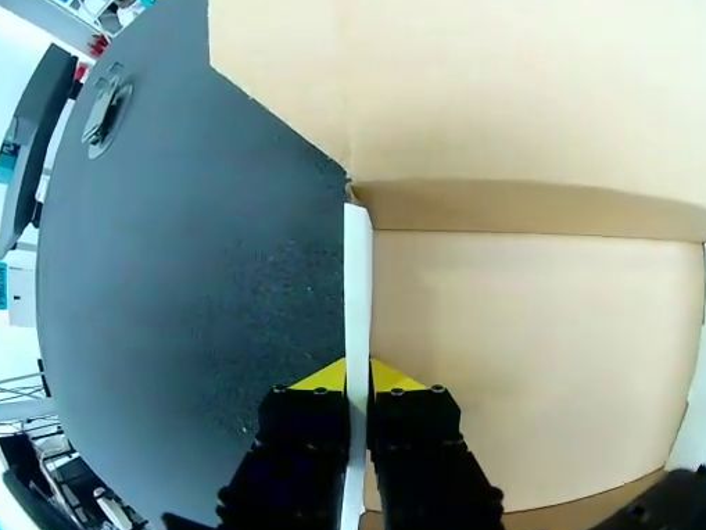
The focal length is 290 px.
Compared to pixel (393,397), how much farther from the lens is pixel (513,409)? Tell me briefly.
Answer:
Subtracting the depth of pixel (393,397) from that of pixel (513,409) gives 26 mm.
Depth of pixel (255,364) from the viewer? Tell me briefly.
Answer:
The estimated depth of pixel (255,364) from the camera is 126 mm.
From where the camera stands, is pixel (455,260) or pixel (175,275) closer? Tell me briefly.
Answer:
Of pixel (175,275) and pixel (455,260), the one nearer the lens is pixel (455,260).
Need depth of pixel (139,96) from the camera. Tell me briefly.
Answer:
In camera coordinates, pixel (139,96) has a depth of 183 mm.
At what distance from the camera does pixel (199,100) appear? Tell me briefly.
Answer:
The z-distance from the camera to pixel (199,100) is 153 mm.
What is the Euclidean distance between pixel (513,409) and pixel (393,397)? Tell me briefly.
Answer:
The direct distance between pixel (513,409) and pixel (393,397) works out to 69 mm.
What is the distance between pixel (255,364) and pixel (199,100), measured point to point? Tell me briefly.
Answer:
A straight line from pixel (255,364) to pixel (199,100) would be 168 mm long.
